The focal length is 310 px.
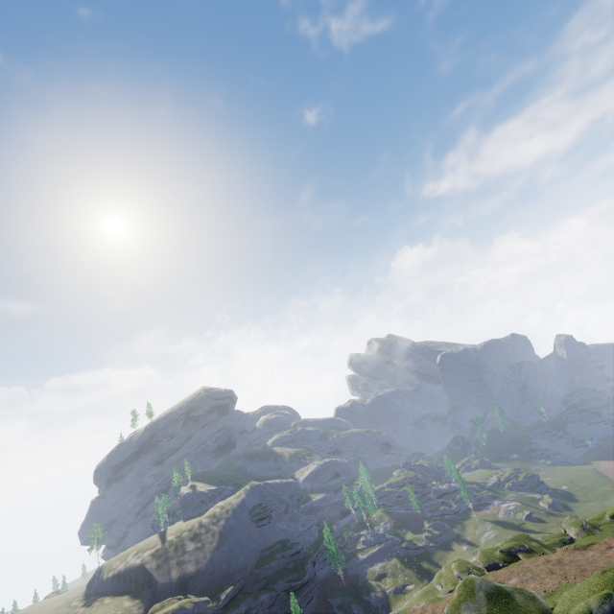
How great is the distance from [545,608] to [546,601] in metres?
13.0

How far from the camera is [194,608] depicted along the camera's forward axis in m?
67.4

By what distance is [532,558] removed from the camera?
43.7 meters

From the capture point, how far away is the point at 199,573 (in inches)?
3073

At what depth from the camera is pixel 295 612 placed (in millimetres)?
67250

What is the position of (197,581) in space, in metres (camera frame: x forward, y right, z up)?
(76.44, -27.35, -68.44)

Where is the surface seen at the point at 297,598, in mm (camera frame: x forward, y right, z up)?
(78188, -2321, -74156)

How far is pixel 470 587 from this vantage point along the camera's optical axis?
30.5 metres

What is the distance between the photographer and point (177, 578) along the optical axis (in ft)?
253

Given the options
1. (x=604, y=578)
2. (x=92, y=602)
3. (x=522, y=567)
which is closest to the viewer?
(x=604, y=578)

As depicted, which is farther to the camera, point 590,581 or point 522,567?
point 522,567

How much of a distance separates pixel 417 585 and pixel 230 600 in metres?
46.6

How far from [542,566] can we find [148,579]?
288 feet

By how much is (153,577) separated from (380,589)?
58.0 m

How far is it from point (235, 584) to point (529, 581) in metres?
68.1

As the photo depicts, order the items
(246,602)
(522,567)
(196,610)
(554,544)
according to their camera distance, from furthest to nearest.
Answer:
(246,602), (196,610), (554,544), (522,567)

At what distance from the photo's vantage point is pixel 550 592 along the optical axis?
37031 mm

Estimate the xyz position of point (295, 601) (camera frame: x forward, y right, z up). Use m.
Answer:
(68.50, -2.68, -65.61)

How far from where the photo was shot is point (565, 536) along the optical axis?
4866 cm

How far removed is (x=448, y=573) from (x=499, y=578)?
784 centimetres

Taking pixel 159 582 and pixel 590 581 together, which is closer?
pixel 590 581

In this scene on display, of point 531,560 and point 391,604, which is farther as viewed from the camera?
point 391,604

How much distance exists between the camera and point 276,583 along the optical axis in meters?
78.8
